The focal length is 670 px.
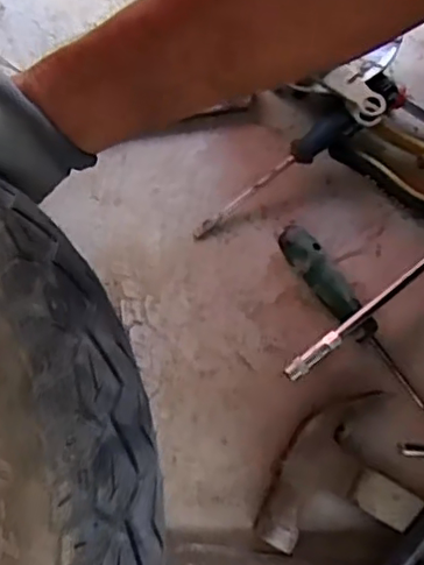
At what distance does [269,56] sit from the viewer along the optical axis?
1.050 feet

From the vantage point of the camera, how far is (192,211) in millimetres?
535

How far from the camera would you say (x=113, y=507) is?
0.893 feet

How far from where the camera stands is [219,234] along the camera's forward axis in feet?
1.751

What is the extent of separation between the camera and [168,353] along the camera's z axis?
0.517 m

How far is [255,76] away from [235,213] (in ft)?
0.687

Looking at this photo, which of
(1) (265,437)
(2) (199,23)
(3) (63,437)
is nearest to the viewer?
(3) (63,437)

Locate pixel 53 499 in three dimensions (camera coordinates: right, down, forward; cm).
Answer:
(-6.0, 8.0, 26.2)

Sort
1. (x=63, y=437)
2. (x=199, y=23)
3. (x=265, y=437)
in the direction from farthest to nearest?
(x=265, y=437), (x=199, y=23), (x=63, y=437)

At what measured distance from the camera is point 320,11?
11.94 inches

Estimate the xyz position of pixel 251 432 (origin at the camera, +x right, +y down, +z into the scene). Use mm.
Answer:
(27, 107, 518)

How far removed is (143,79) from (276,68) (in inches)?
2.65

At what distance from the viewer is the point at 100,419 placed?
10.90 inches

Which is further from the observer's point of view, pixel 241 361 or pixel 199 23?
pixel 241 361

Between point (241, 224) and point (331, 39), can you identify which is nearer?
point (331, 39)

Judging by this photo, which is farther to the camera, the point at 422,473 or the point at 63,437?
the point at 422,473

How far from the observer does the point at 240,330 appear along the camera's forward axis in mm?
528

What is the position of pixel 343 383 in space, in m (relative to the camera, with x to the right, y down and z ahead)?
(0.095, 0.072, 0.524)

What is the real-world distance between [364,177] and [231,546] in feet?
0.956

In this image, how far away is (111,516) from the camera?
27.1 centimetres

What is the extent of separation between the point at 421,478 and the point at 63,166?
34.2 centimetres

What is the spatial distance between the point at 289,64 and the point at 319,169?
23.1cm

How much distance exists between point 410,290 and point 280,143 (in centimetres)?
15.2
